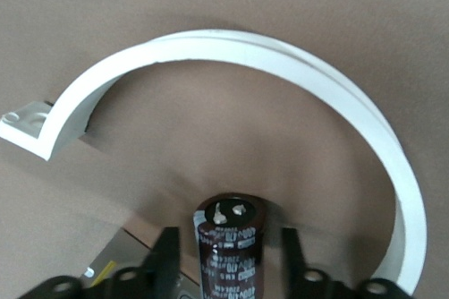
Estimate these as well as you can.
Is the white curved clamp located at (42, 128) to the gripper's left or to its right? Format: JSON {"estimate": "left"}
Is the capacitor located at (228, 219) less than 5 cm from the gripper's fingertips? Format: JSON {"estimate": true}
